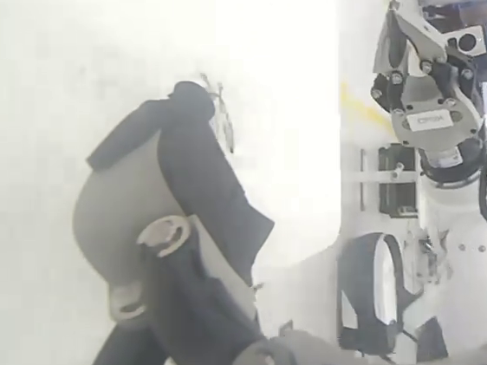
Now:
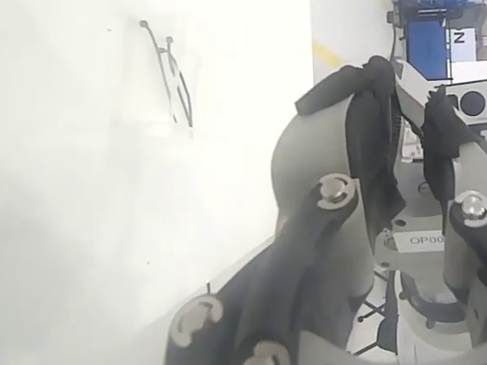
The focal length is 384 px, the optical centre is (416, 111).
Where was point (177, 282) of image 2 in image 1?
hidden
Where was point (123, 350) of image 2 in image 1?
hidden
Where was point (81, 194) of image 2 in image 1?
hidden
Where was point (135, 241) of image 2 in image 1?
hidden
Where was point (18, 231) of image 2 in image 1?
hidden
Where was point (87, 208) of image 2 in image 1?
hidden
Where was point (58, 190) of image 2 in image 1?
hidden
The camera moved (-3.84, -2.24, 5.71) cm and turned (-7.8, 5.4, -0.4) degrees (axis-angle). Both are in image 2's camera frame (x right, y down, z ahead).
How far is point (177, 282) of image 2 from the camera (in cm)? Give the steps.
In image 1: hidden, so can't triangulate
Depth by eye ≈ 34.5 cm
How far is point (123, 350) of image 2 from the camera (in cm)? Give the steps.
In image 1: hidden, so can't triangulate
Depth by eye ≈ 28.5 cm
